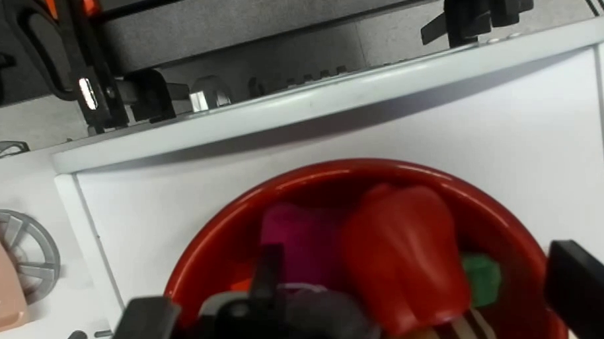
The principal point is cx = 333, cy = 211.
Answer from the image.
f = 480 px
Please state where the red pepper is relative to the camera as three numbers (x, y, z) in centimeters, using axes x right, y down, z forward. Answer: (2.3, 1.1, 15.7)
